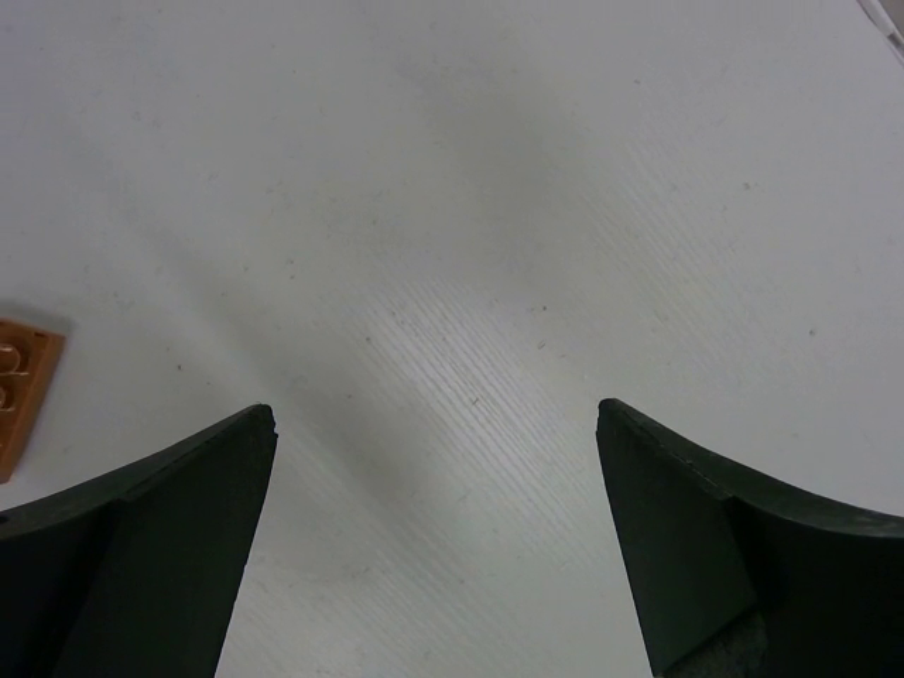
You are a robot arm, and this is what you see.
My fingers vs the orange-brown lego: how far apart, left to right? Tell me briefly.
17.0 centimetres to the left or so.

